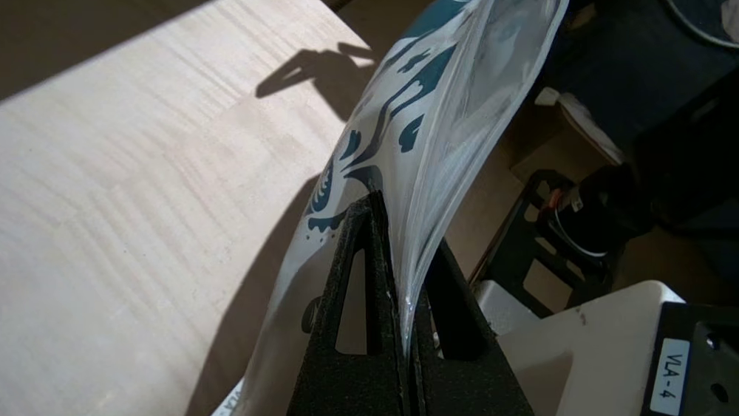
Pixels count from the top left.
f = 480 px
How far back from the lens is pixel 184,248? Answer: 10.9in
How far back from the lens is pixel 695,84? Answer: 49.7in
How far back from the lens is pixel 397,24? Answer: 74.0in
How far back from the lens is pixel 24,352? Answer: 8.6in
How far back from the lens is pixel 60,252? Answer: 9.6in
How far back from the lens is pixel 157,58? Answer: 12.8in
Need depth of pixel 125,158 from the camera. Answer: 11.2in
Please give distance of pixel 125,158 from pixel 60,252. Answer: 2.7in
